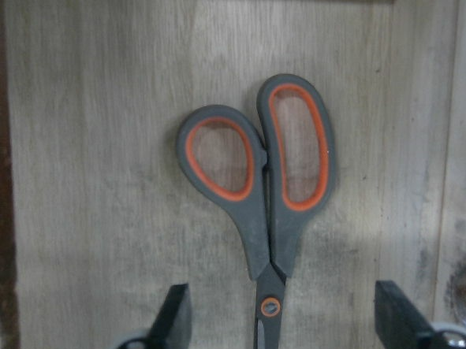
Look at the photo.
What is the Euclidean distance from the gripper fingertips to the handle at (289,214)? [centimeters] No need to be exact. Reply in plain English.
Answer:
The handle at (289,214) is located 4 cm from the end effector's fingertips.
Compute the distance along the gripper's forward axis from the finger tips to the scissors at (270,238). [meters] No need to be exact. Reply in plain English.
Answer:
Only counting the approach direction, the scissors at (270,238) is forward of the fingertip plane by 0.03 m.
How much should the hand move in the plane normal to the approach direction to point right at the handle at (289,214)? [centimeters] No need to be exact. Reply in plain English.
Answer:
In the tool frame, pointing the fingers straight at the handle at (289,214) calls for a shift of 1 cm right and 3 cm up.
